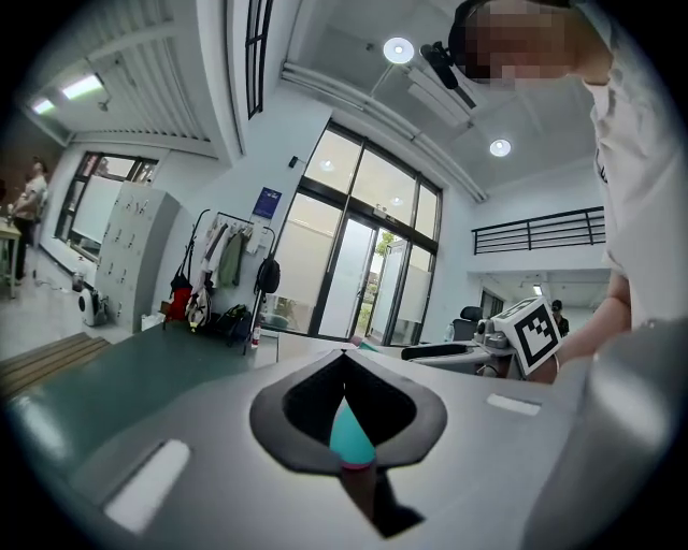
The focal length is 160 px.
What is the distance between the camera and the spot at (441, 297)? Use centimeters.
About 339.6 cm from the camera.

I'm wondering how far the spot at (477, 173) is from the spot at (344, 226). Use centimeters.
463.7 cm

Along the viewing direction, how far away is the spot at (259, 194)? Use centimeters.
The spot at (259, 194) sits about 203.2 cm away.

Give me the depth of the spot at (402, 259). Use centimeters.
335.7 cm.

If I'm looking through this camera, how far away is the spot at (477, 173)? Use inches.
The depth is 142.7 in.

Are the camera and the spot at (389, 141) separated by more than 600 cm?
no

